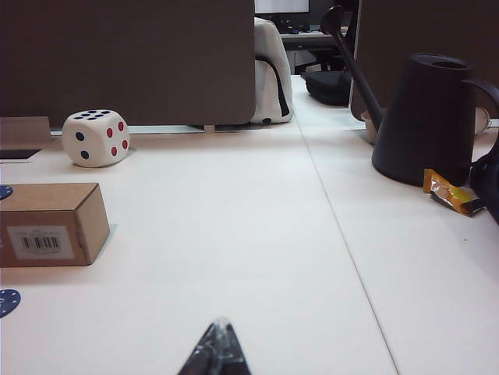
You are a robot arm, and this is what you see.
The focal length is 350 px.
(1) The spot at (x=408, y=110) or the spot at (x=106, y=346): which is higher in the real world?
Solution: The spot at (x=408, y=110) is higher.
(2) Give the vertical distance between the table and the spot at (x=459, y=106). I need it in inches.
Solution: It's 5 inches up.
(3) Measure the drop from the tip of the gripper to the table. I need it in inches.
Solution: The tips are 6 inches up.
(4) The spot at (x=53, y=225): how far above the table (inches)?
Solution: Its height is 2 inches.
